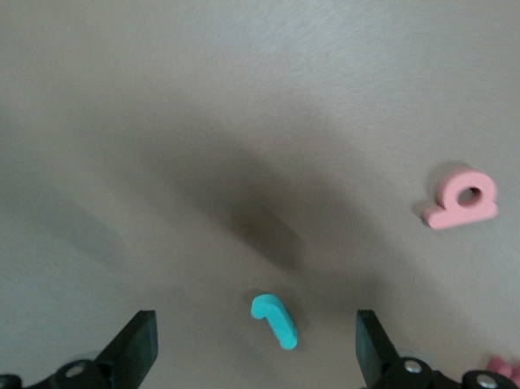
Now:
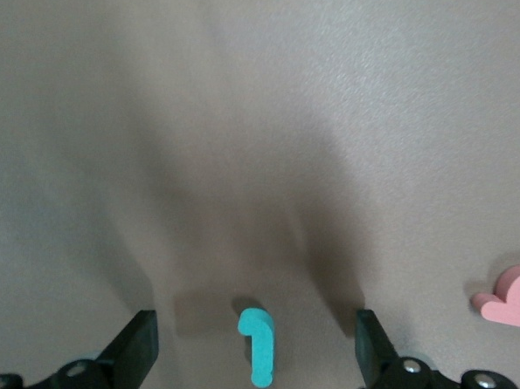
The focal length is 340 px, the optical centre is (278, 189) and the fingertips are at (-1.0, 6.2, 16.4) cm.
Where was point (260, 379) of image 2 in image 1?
[287, 343]
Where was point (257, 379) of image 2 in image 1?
[284, 344]
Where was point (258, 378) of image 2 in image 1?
[285, 343]
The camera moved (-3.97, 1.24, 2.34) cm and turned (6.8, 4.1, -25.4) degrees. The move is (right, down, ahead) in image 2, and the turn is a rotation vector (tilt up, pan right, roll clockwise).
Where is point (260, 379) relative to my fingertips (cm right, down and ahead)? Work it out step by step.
Same point in image 1: (287, 343)
Lens distortion: small
Without the rotation = (287, 343) rotated by (-6.8, -4.1, 25.4) degrees = (182, 377)
Parallax in x = 182 - 260 = -78 px
Pixels from centre = 182 - 278 = -96 px
Depth = (focal length · move right - pixels from centre · move ahead) / parallax = (340 · (-3.97) - (-96) · 2.34) / (-78) = (-1349.8 - (-224.64)) / (-78) = -1125.16 / (-78) = 14.4 cm
Right of the camera ≈ -0.8 cm
Down from the camera ≈ 8.2 cm
From the fingertips = (right, down, depth) - fingertips = (-0.8, 8.2, 14.4) - (-1.0, 6.2, 16.4) = (0.2, 2.0, -2.0) cm
Between the fingers? maybe
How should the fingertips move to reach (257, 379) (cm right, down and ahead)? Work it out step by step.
Same point in image 1: (284, 344)
Lens distortion: small
Without the rotation = (284, 344) rotated by (-6.8, -4.1, 25.4) degrees = (179, 377)
Parallax in x = 179 - 257 = -78 px
Pixels from centre = 179 - 278 = -99 px
Depth = (focal length · move right - pixels from centre · move ahead) / parallax = (340 · (-3.97) - (-99) · 2.34) / (-78) = (-1349.8 - (-231.66)) / (-78) = -1118.14 / (-78) = 14.3 cm
Right of the camera ≈ -0.9 cm
Down from the camera ≈ 8.1 cm
From the fingertips = (right, down, depth) - fingertips = (-0.9, 8.1, 14.3) - (-1.0, 6.2, 16.4) = (0.1, 1.9, -2.1) cm
Between the fingers? maybe
